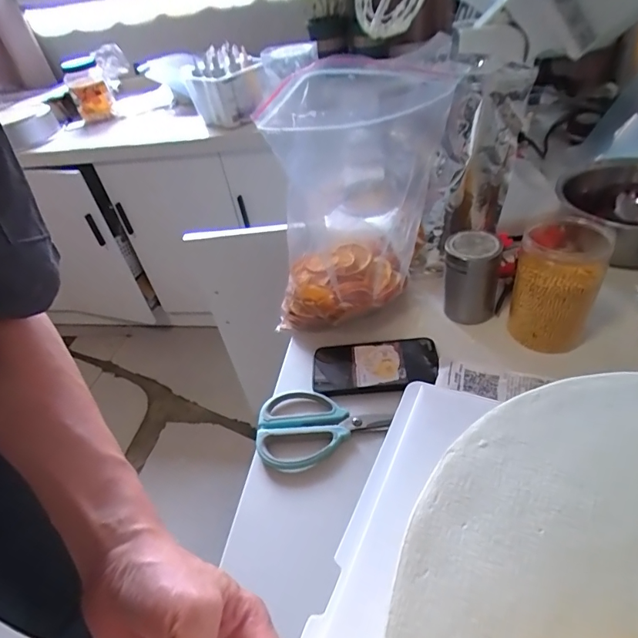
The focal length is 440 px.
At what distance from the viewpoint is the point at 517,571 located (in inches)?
6.03

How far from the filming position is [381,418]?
1.567 ft

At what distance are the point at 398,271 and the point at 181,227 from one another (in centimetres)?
98.2

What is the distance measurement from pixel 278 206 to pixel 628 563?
3.952 ft

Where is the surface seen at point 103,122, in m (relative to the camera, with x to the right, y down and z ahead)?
(-0.743, -0.677, 1.527)

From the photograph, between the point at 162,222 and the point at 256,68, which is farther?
the point at 162,222

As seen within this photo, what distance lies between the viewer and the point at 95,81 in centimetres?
148.0

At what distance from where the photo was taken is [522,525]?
0.534 feet

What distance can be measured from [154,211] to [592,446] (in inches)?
55.50

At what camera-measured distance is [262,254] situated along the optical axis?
1177 mm

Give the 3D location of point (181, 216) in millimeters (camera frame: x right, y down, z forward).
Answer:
(-420, -311, 1349)

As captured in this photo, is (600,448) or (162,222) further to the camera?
(162,222)

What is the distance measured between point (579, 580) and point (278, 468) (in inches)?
13.19

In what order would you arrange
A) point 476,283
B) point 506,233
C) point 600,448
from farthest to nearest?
point 506,233 → point 476,283 → point 600,448

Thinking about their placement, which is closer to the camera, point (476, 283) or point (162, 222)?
point (476, 283)

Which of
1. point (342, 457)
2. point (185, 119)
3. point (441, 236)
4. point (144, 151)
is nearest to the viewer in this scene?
point (342, 457)

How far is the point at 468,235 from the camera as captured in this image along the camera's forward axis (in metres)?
0.542

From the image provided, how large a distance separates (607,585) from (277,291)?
3.747ft

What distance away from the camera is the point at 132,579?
24.9 cm

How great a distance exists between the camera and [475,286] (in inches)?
20.86

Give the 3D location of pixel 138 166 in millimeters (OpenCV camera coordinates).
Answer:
(-541, -458, 1323)

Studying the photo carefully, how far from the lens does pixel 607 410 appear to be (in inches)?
7.52

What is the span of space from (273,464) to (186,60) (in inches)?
57.64
